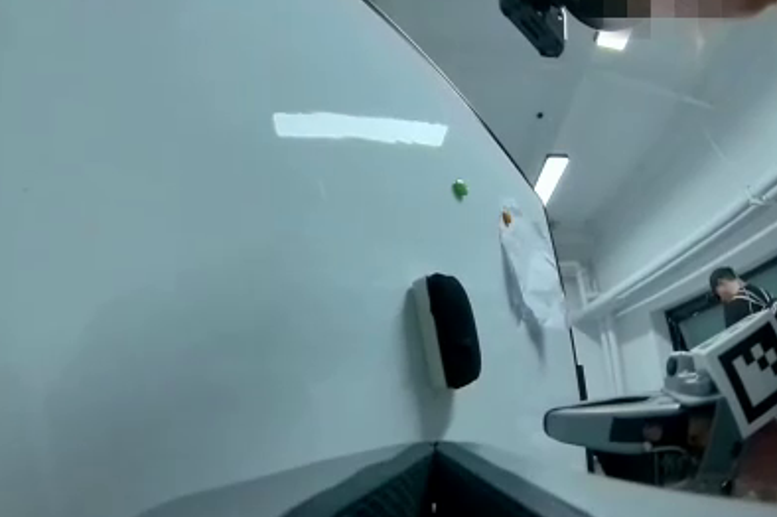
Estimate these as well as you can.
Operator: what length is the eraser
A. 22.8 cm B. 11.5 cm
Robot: B.
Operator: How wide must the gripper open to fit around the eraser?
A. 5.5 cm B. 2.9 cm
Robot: A.
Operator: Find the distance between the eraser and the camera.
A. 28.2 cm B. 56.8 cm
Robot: A.
